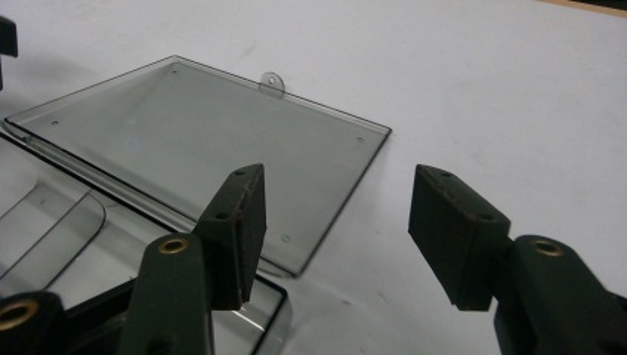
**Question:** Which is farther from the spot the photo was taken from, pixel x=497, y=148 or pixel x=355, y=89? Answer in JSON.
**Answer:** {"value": "pixel x=355, y=89"}

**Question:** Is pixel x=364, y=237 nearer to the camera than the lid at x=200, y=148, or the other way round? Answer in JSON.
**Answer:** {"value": "pixel x=364, y=237"}

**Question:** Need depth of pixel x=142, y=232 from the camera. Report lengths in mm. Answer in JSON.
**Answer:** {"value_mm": 176}

